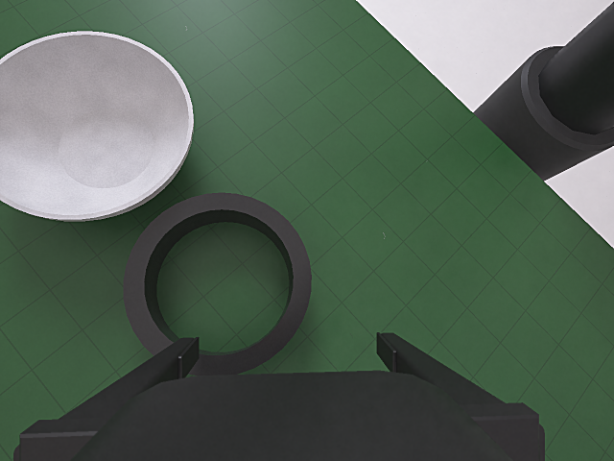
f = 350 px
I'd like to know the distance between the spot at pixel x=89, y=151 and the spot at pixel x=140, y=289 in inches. 4 inches.
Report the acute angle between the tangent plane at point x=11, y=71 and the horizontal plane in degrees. 74°.
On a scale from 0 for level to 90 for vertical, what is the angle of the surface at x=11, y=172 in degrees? 50°.
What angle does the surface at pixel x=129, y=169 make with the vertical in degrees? 90°.
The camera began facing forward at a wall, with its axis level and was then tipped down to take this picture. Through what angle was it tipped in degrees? 73°.
